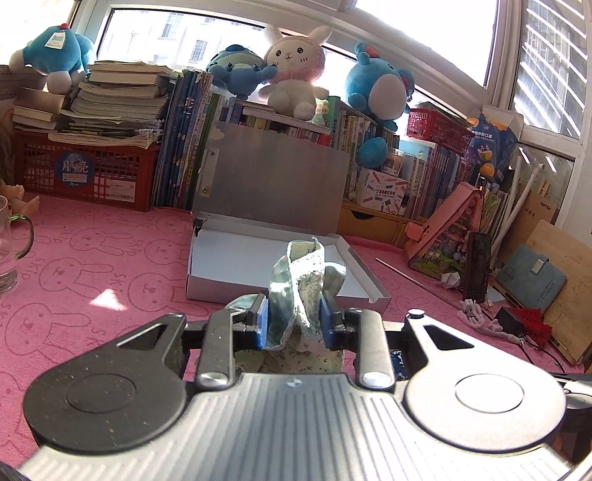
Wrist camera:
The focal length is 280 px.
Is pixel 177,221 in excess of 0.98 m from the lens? no
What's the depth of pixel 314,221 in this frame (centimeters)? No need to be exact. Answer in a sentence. In this image, the depth of pixel 314,221 is roughly 61 cm.
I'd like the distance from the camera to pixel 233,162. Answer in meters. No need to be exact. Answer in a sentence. Pixel 233,162 sits 0.55 m from the camera.
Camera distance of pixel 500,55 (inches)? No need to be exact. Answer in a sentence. Pixel 500,55 has a depth from the camera of 29 in.
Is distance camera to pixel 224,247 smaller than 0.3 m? no
